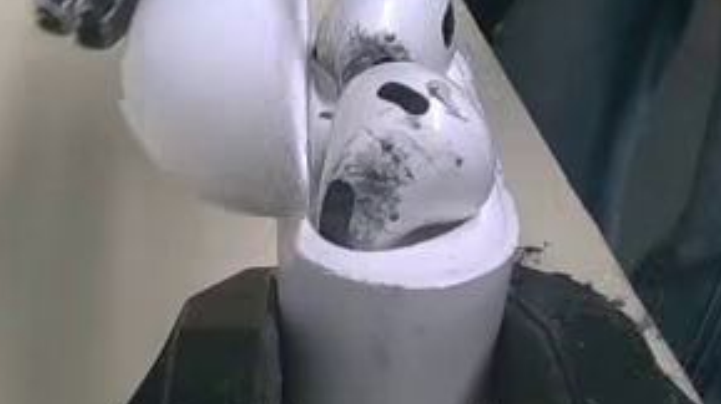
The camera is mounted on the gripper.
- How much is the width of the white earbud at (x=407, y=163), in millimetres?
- My estimate is 13 mm.
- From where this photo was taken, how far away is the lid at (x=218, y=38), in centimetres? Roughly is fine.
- 8 cm.
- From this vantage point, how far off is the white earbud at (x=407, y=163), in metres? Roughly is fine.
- Roughly 0.08 m from the viewpoint.
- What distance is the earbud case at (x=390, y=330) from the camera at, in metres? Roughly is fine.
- I'd estimate 0.08 m.
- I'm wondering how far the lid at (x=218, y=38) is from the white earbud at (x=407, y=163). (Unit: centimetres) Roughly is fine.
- approx 2 cm
